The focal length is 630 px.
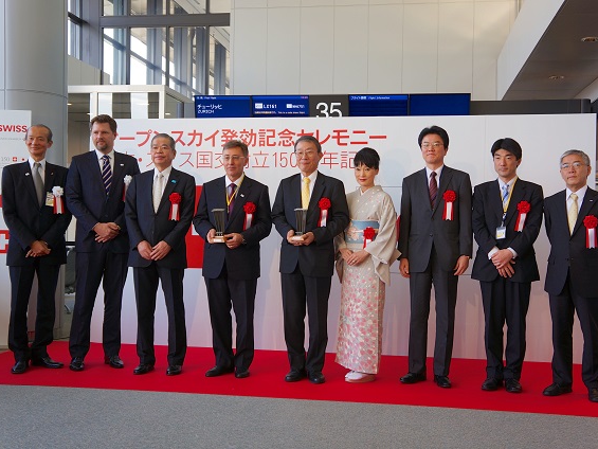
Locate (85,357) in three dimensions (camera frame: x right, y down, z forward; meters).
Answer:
(-1.61, 1.00, 4.82)

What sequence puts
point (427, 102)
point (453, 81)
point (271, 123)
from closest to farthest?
1. point (271, 123)
2. point (427, 102)
3. point (453, 81)

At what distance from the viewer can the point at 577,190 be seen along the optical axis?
3.93 m

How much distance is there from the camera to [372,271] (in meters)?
4.18

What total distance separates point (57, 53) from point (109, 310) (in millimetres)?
2819

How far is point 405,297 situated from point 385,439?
2225 millimetres

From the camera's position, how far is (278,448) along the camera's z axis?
291 cm

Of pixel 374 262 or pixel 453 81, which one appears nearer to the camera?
pixel 374 262

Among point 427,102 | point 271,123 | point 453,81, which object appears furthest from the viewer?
point 453,81

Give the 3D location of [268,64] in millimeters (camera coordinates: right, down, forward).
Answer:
(-584, -3054, 12099)

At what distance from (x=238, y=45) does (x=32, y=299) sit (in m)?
7.96

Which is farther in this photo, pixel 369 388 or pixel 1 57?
pixel 1 57

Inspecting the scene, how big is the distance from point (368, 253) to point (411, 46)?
8.45 metres

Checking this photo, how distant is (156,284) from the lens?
14.9 feet

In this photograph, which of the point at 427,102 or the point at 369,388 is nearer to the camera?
the point at 369,388

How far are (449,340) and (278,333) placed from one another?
5.59 feet

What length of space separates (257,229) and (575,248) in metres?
2.02

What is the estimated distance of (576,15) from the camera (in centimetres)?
683

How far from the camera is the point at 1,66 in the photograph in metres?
5.77

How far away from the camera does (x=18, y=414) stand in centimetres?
340

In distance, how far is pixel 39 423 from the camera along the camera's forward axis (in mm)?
3256

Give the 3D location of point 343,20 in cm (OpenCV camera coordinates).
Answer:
(83, -382, 1188)

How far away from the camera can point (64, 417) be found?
3347mm
